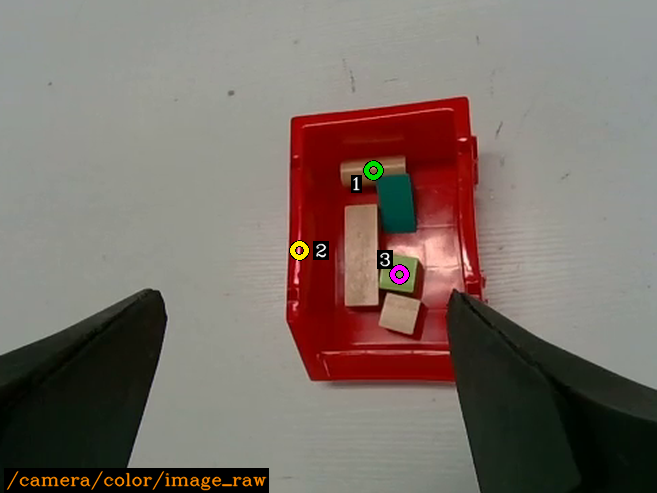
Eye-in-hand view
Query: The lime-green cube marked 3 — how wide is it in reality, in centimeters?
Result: approximately 2.7 cm
